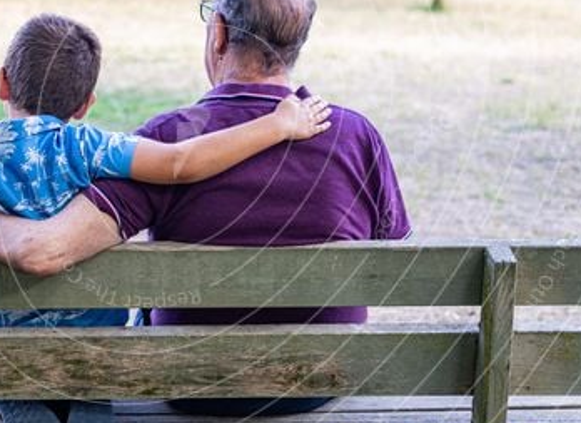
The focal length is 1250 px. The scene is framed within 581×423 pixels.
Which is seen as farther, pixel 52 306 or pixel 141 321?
pixel 141 321

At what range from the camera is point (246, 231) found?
9.26ft

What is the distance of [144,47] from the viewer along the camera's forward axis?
13.4 meters

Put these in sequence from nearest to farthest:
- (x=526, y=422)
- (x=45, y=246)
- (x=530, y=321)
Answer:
(x=45, y=246) < (x=526, y=422) < (x=530, y=321)

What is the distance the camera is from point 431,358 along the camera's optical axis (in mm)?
2784

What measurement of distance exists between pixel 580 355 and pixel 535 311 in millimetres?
2912

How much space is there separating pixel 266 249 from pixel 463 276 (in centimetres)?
43

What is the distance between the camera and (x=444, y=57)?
13565 millimetres

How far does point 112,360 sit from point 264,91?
73 cm

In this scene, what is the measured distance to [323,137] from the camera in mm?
2896

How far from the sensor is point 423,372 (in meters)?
2.79

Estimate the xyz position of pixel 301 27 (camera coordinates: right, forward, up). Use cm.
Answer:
(3, 298, 44)

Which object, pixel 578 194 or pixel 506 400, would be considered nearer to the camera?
pixel 506 400

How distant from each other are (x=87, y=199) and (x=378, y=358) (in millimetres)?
724

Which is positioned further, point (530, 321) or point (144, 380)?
point (530, 321)

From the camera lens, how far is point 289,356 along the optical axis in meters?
2.74

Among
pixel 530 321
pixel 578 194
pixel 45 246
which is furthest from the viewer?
pixel 578 194

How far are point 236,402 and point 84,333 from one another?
43 centimetres

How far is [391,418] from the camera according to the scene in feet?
9.76

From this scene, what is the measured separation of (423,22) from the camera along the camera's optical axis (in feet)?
53.9

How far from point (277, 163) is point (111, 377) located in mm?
612

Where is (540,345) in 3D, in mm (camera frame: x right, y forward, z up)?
(549, 2830, -294)

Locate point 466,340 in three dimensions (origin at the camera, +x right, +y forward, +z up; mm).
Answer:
(385, 2798, -282)
